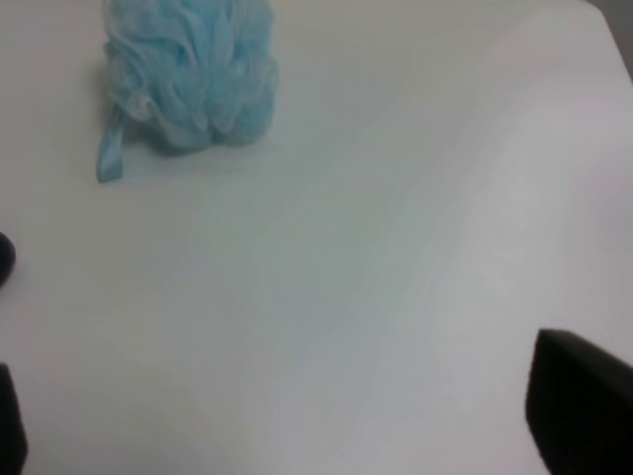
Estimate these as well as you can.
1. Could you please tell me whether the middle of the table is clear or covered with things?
The middle of the table is clear.
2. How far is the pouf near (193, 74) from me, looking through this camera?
39.8 cm.
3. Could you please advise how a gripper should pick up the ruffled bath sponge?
Close the gripper gently around the middle of its soft mesh, as it will squash easily and loose folds could snag.
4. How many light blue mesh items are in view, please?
Just one.
